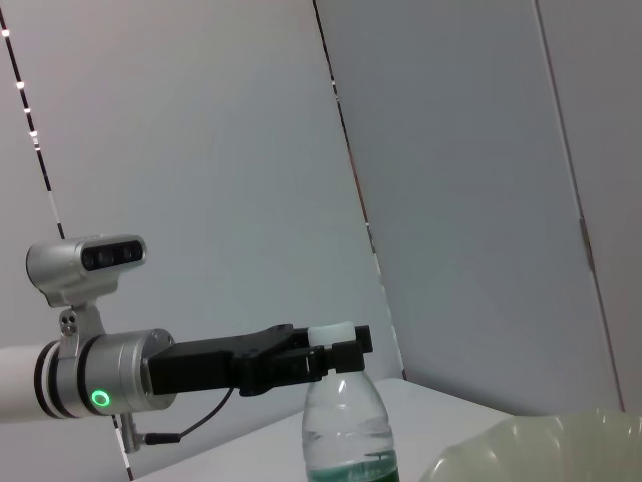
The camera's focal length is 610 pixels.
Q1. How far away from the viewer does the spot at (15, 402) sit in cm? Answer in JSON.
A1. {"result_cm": 41}

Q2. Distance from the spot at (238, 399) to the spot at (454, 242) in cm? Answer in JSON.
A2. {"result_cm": 36}

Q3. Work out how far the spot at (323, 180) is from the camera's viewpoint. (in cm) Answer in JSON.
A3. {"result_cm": 88}

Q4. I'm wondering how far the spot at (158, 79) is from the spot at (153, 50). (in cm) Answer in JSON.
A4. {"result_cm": 4}

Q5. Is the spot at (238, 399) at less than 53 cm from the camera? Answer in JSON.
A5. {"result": false}

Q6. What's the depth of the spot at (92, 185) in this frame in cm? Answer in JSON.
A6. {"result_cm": 76}

